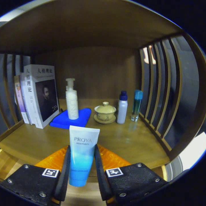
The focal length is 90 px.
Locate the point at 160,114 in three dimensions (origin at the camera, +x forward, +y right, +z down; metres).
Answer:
(0.257, 0.187, 0.037)

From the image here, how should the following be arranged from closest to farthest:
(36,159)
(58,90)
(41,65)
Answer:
(36,159) → (41,65) → (58,90)

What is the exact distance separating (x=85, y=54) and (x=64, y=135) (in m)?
0.39

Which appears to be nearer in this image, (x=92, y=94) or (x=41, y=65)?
(x=41, y=65)

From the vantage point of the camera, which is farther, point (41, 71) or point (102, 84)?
point (102, 84)

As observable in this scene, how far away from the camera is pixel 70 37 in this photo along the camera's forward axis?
0.23 metres

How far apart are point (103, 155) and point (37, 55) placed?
0.54 m

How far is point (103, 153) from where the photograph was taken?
0.357 feet

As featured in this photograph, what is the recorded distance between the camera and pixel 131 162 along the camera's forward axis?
17.4 cm

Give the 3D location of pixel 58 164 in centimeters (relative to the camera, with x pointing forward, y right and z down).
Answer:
(7.1, -4.2, 7.6)

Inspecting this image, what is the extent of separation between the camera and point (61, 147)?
0.703 ft

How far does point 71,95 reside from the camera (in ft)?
1.07

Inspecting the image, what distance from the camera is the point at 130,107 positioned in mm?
459

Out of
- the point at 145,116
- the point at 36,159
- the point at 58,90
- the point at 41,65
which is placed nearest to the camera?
the point at 36,159

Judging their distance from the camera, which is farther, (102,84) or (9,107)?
(102,84)

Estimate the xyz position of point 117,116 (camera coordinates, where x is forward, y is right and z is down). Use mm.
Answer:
(354, 58, 57)

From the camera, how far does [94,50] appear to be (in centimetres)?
36.1

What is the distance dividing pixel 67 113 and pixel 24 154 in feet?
0.88

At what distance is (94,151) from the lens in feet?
0.40

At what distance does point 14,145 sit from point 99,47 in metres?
0.56

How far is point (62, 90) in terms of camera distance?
0.42 metres

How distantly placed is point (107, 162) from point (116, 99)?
381mm

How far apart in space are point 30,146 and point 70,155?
0.19m
